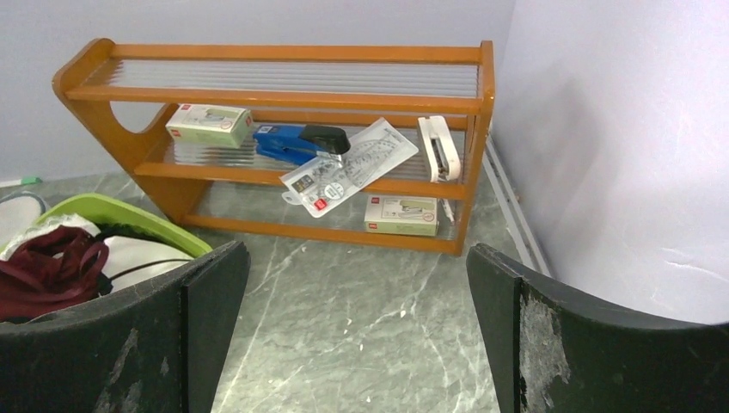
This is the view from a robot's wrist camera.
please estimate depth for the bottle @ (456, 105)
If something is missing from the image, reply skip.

skip

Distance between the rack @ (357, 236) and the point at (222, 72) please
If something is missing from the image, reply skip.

0.305 m

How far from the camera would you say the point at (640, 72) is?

0.359 m

